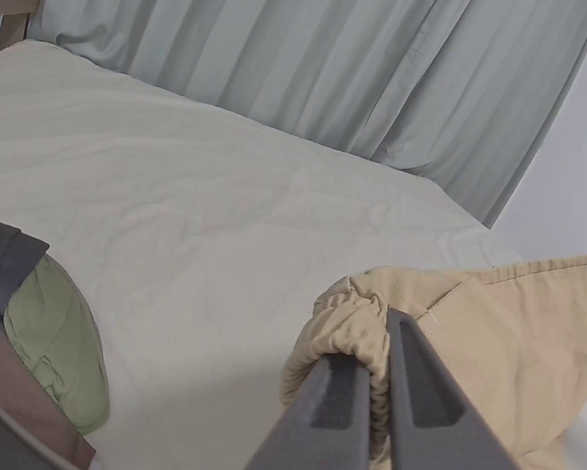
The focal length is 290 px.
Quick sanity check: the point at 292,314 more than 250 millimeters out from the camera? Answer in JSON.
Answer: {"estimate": true}
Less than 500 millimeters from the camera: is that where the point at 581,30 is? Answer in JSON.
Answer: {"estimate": false}
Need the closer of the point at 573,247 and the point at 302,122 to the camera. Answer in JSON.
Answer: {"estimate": "point at 302,122"}
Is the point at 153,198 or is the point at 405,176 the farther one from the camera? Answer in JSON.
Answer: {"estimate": "point at 405,176"}
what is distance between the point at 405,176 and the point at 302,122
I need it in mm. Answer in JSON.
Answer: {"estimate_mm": 577}
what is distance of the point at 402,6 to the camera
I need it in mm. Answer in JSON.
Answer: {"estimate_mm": 903}
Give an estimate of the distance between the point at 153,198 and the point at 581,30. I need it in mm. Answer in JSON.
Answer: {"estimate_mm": 2483}
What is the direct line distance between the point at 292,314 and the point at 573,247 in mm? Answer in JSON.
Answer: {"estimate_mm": 1997}
